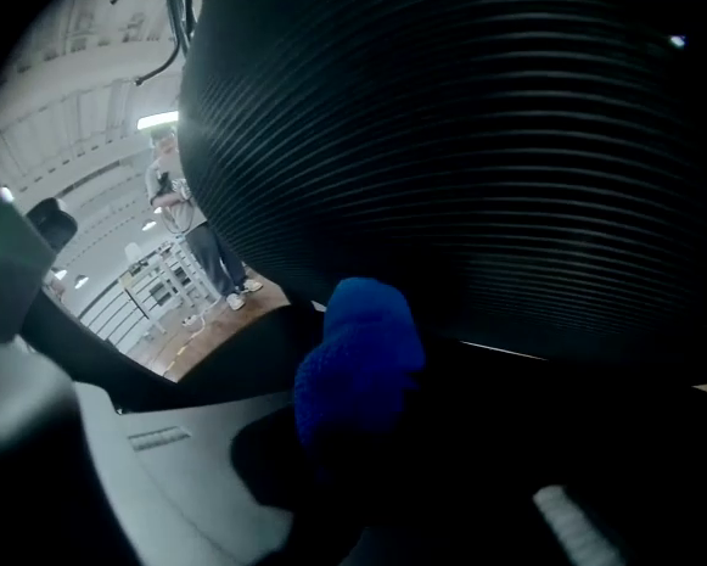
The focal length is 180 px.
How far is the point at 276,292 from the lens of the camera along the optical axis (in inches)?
56.24

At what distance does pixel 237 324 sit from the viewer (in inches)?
47.78

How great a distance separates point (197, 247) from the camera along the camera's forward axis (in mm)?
1189

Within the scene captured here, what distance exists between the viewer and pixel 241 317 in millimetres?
1277

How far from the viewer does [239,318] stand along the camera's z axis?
127.5 centimetres
